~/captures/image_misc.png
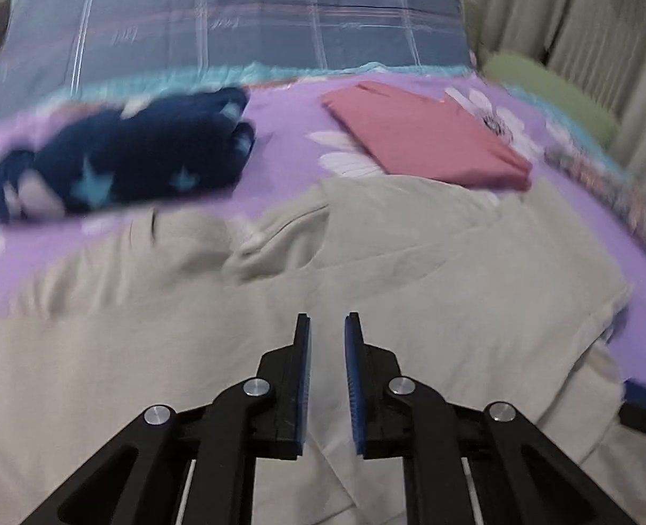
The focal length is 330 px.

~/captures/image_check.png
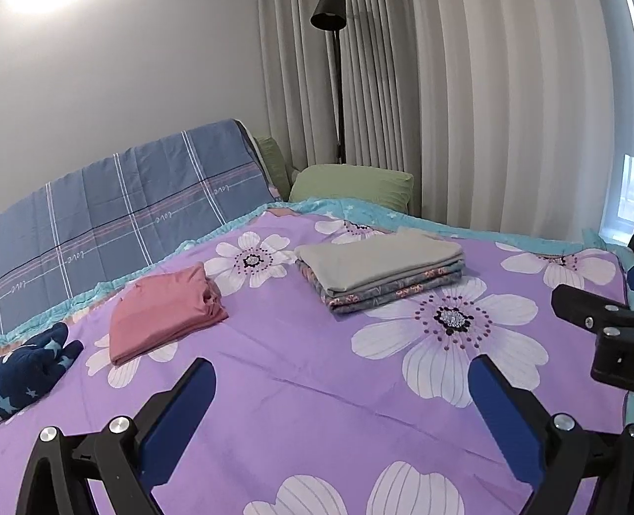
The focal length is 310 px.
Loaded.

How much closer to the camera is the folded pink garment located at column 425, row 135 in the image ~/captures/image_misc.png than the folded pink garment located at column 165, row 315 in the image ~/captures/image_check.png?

4 in

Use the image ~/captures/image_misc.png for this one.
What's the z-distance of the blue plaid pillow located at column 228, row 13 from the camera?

24 in

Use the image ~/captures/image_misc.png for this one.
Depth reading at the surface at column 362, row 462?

6 in

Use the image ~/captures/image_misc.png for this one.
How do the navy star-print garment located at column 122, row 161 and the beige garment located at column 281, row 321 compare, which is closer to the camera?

The beige garment

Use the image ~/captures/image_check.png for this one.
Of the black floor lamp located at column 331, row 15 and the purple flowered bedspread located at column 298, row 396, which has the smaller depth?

The purple flowered bedspread

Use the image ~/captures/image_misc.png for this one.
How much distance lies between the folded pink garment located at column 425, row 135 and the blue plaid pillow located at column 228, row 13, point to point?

26 in

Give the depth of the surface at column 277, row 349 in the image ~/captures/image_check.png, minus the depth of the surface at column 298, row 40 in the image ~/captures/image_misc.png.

-14 in

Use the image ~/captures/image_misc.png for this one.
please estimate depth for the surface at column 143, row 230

8 in

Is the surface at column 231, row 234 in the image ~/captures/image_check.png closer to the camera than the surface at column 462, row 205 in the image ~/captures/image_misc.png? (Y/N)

N

